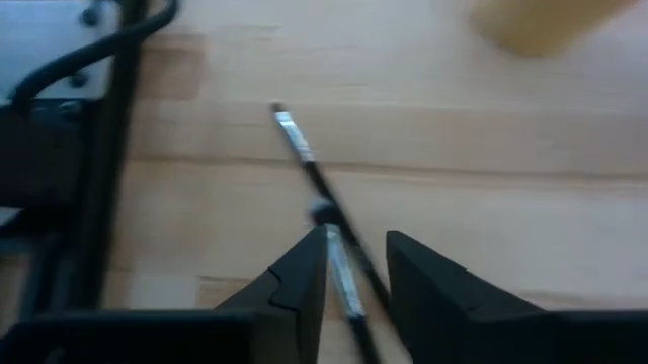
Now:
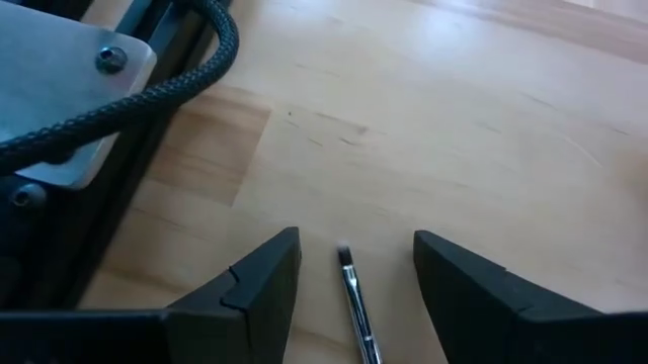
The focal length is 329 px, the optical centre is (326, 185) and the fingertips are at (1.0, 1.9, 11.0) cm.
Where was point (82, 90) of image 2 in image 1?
[76, 39]
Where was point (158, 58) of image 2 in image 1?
[122, 12]
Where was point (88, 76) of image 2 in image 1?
[75, 28]
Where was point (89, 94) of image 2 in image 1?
[80, 38]
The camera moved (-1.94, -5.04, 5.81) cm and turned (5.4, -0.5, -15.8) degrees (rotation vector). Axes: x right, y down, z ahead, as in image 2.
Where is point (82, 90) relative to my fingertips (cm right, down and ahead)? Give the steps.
In image 1: (76, 39)
Lens distortion: small
Without the rotation = (76, 39) rotated by (-5.4, 0.5, 15.8) degrees = (134, 17)
Disparity in y = 17 - 90 = -73 px
Pixels from centre = 17 - 185 = -168 px
Depth = (focal length * move down - pixels from centre * move ahead) / disparity = (329 * (-5.04) - (-168) * 5.81) / (-73) = (-1658.16 - (-976.08)) / (-73) = -682.08 / (-73) = 9.3 cm
Right of the camera = (x - centre x) * depth / focal length = (82 - 326) * 9.3 / 329 = -6.9 cm
Down from the camera = (y - centre y) * depth / focal length = (90 - 185) * 9.3 / 329 = -2.7 cm
From the fingertips = (right, down, depth) - fingertips = (-6.9, -2.7, 9.3) - (1.0, 1.9, 11.0) = (-7.9, -4.6, -1.7) cm
Between the fingers? no
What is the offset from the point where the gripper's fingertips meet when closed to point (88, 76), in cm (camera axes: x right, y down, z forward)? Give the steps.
In image 1: (75, 28)
Lens distortion: small
Without the rotation = (75, 28) rotated by (-5.4, 0.5, 15.8) degrees = (136, 7)
Disparity in y = 7 - 76 = -69 px
Pixels from centre = 7 - 185 = -178 px
Depth = (focal length * move down - pixels from centre * move ahead) / disparity = (329 * (-5.04) - (-178) * 5.81) / (-69) = (-1658.16 - (-1034.18)) / (-69) = -623.98 / (-69) = 9.0 cm
Right of the camera = (x - centre x) * depth / focal length = (88 - 326) * 9.0 / 329 = -6.5 cm
Down from the camera = (y - centre y) * depth / focal length = (76 - 185) * 9.0 / 329 = -3.0 cm
From the fingertips = (right, down, depth) - fingertips = (-6.5, -3.0, 9.0) - (1.0, 1.9, 11.0) = (-7.5, -4.9, -2.0) cm
Between the fingers? no
